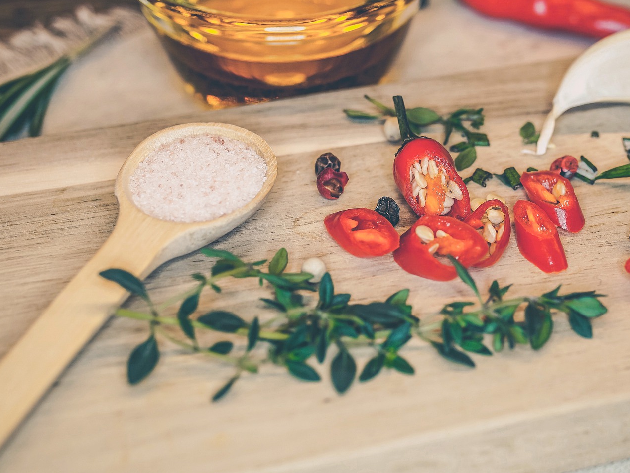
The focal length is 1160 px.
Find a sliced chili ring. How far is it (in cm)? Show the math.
Location: (439, 246)
Edge pixels: (393, 253), (485, 241)
Apparent span = √((485 − 393)² + (253 − 241)²) = 93 px
Real span ≈ 1.8 cm
Depth = focal length × real span ÷ apparent span = 1160 × 1.8 ÷ 93 = 22.5 cm
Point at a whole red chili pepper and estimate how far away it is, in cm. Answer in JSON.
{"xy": [552, 5], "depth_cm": 30.9}
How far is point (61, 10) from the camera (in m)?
0.32
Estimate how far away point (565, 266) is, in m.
0.23
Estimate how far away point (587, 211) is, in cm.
24.3
